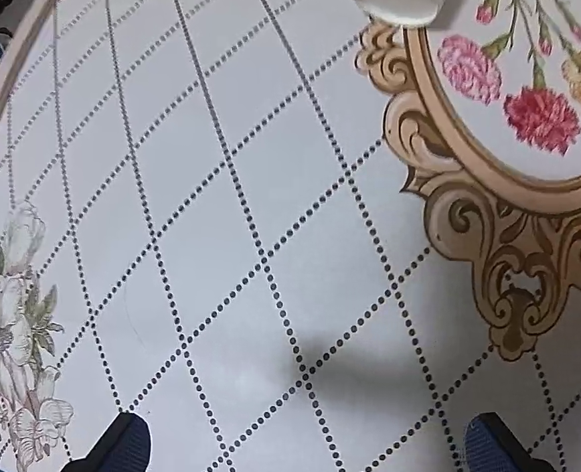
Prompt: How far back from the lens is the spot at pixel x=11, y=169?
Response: 27.7cm

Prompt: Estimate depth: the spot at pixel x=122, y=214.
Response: 24.2cm

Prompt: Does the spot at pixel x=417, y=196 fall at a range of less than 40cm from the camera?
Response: Yes

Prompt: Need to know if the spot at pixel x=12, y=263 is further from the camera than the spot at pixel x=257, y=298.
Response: Yes

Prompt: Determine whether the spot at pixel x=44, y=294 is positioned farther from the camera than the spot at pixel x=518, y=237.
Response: Yes

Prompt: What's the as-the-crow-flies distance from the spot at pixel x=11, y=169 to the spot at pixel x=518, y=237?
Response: 36.3cm

